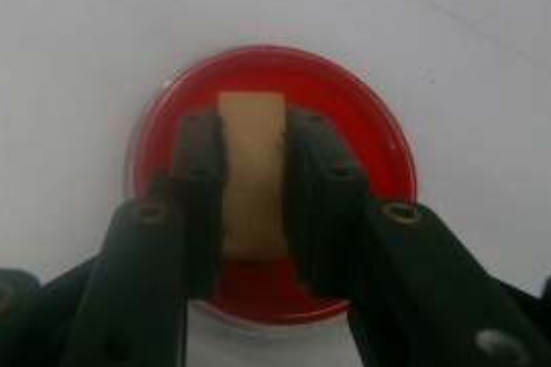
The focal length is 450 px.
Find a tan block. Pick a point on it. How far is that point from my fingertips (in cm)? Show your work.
Where the fingertips would meet: pixel (248, 158), depth ~ 11.2 cm
Tan block: pixel (252, 174), depth ~ 9.2 cm
Ahead = object depth - fingertip depth = 9.2 - 11.2 = -2.0 cm
Right of the fingertips ~ -0.1 cm
Down from the fingertips ~ 0.2 cm
Straight-line distance = sqrt(ahead**2 + right**2 + down**2) = sqrt((-2.0)**2 + (-0.1)**2 + 0.2**2) = 2.0 cm
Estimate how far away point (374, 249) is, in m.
0.065
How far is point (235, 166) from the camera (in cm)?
9.3
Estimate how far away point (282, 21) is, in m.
0.153
